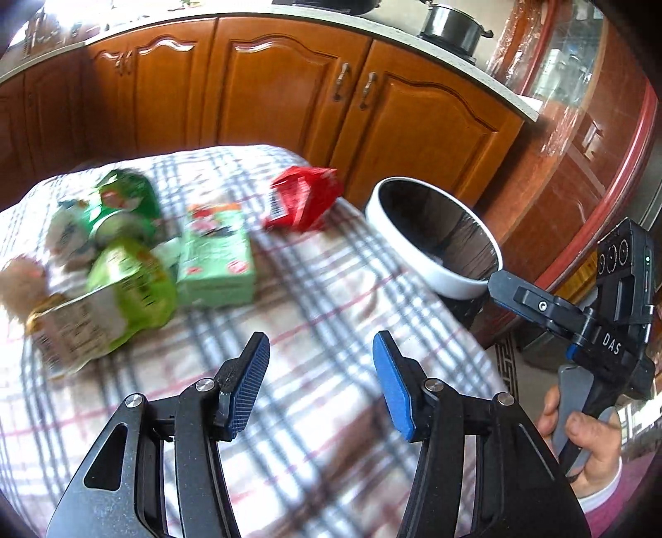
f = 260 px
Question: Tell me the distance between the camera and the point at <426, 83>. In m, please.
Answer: 0.467

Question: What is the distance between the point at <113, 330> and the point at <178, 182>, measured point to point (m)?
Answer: 0.190

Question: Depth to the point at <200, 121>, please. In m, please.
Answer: 0.677

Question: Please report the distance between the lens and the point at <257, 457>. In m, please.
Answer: 0.114

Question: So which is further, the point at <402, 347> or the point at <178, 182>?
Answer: point at <178, 182>

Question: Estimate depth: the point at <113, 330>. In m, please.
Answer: 0.124

